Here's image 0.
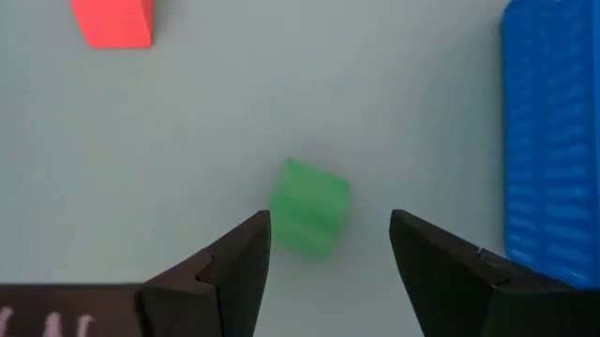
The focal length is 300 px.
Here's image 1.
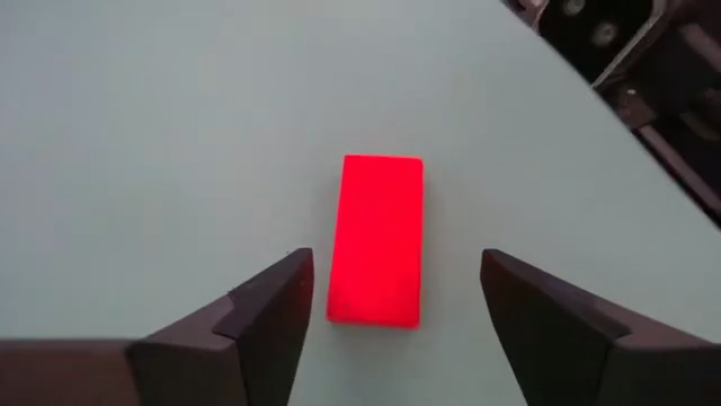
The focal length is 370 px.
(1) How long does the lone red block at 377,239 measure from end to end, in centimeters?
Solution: 6.4
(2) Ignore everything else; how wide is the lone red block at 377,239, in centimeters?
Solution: 3.2
